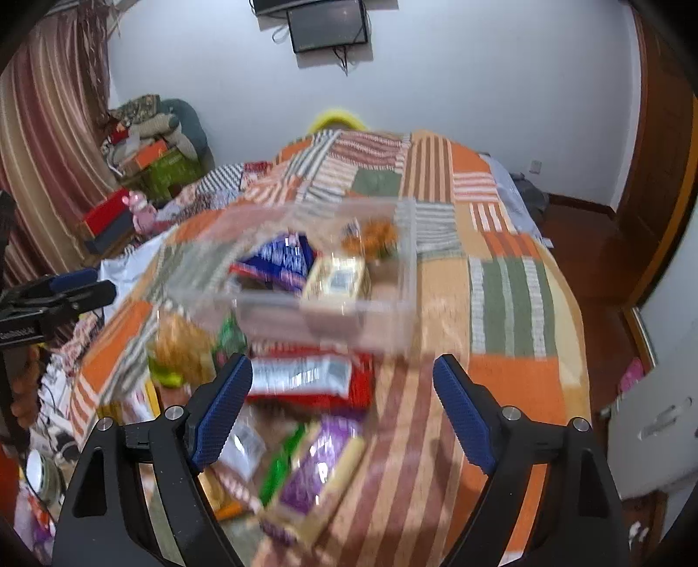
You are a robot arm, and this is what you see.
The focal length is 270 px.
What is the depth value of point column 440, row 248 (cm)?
32.4 centimetres
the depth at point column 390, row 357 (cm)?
24.4 centimetres
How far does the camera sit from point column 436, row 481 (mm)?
149 millimetres
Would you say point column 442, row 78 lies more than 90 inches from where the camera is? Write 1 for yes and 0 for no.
0
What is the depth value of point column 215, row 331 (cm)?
29.2 centimetres
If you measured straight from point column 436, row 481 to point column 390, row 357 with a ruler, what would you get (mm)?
123 millimetres
